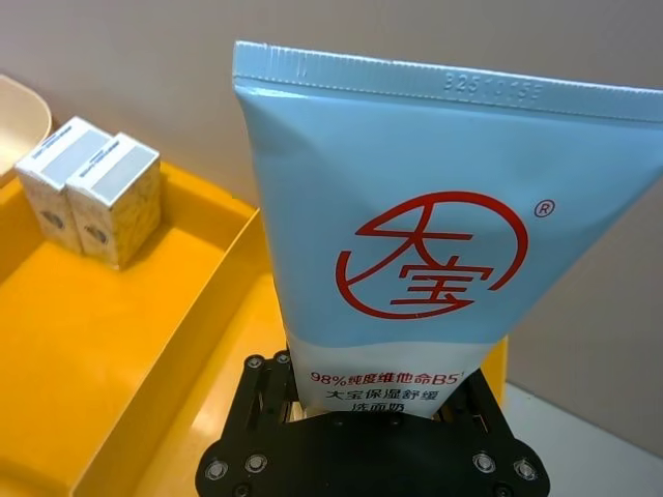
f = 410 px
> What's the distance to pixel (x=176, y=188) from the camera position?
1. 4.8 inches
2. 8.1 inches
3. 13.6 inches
3
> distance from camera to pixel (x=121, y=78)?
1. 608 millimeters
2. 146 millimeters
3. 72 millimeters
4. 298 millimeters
4
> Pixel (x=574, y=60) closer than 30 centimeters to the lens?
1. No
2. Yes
2
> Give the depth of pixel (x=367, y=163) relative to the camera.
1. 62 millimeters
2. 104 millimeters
1
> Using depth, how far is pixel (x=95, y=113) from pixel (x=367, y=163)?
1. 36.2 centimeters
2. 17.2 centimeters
1
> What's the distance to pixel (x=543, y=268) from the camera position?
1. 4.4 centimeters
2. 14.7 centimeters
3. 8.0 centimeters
3
